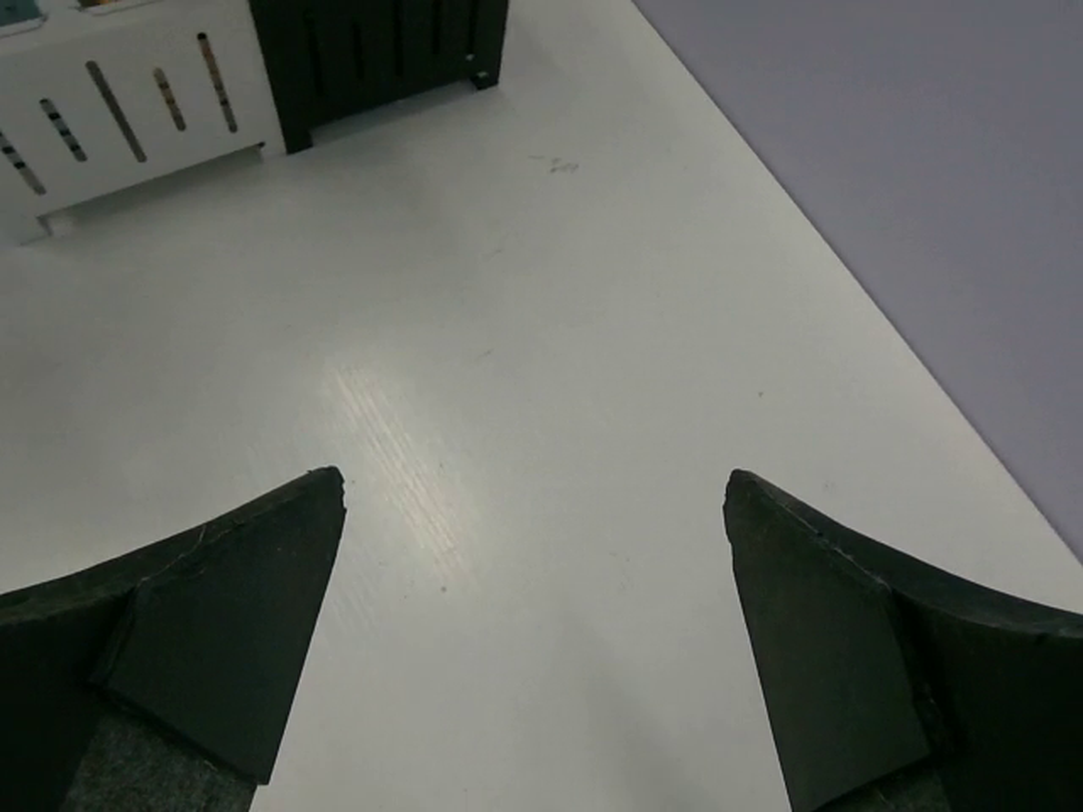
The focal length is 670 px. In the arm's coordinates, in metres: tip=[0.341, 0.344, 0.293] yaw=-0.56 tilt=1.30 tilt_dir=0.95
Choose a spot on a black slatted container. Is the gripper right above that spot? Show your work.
Black slatted container: pixel (344, 58)
Spot straight below the gripper: (464, 619)
Offset right in the image ≈ -0.109 m
Offset up in the image ≈ 0.362 m
Image right, in the arm's axes = (cos(yaw), sin(yaw)) = (cos(-0.56), sin(-0.56)) = (0.847, -0.531)
Image up, in the arm's axes = (-sin(yaw), cos(yaw)) = (0.531, 0.847)
Move = offset right × image right + offset up × image up = -0.109 × (0.847, -0.531) + 0.362 × (0.531, 0.847) = (0.100, 0.364) m
Goal = tip + move = (0.341, 0.344) + (0.100, 0.364) = (0.441, 0.708) m
Length of the move = √(0.100² + 0.364²) = 0.377 m
Lined up (within 0.02 m)? 0.377 ≥ 0.02, so no
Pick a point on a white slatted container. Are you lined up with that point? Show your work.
White slatted container: pixel (126, 93)
Spot straight below the gripper: (464, 619)
Offset right in the image ≈ -0.224 m
Offset up in the image ≈ 0.286 m
Image right, in the arm's axes = (cos(yaw), sin(yaw)) = (cos(-0.56), sin(-0.56)) = (0.847, -0.531)
Image up, in the arm's axes = (-sin(yaw), cos(yaw)) = (0.531, 0.847)
Move = offset right × image right + offset up × image up = -0.224 × (0.847, -0.531) + 0.286 × (0.531, 0.847) = (-0.038, 0.361) m
Goal = tip + move = (0.341, 0.344) + (-0.038, 0.361) = (0.303, 0.705) m
Length of the move = √((-0.038)² + 0.361²) = 0.363 m
Lined up (within 0.02 m)? 0.363 ≥ 0.02, so no
